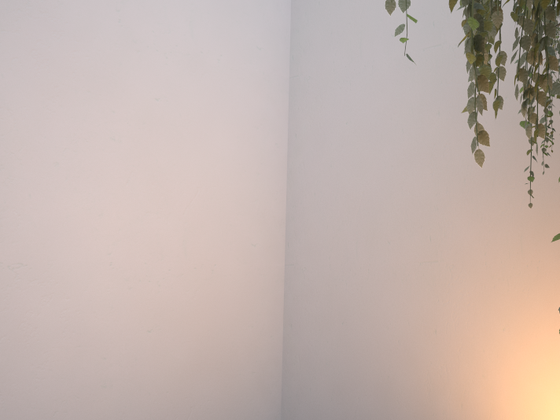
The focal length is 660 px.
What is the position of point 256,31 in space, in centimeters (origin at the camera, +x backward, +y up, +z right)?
(-315, 79, -11)

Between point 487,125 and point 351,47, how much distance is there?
812 millimetres

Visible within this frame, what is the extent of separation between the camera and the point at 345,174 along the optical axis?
117 inches

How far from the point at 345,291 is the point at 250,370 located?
0.54 m

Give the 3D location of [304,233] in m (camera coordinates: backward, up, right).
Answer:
(-3.11, -0.11, 0.11)

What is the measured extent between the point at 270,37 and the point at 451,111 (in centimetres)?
101

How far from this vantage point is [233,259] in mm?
2987

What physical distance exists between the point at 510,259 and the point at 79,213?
4.96ft

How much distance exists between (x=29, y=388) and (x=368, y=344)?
119 centimetres

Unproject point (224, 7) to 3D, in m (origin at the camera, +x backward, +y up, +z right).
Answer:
(-3.04, 0.85, -0.23)

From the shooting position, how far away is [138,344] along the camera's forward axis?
2.67 m

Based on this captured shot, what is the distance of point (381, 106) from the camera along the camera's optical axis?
286cm

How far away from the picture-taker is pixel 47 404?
2.44 m

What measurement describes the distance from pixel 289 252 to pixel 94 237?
0.88m

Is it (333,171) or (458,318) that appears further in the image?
(333,171)

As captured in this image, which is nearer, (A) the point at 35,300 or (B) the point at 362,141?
(A) the point at 35,300

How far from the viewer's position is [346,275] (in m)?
2.91

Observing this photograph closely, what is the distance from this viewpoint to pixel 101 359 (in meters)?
2.58

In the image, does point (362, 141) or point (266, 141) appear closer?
point (362, 141)

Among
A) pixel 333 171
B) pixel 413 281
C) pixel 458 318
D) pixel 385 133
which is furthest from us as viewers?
pixel 333 171

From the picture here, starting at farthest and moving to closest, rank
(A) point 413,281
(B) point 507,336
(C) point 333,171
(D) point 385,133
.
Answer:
(C) point 333,171
(D) point 385,133
(A) point 413,281
(B) point 507,336

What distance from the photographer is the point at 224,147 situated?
9.83 feet

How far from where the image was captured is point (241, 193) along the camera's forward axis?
3.04m
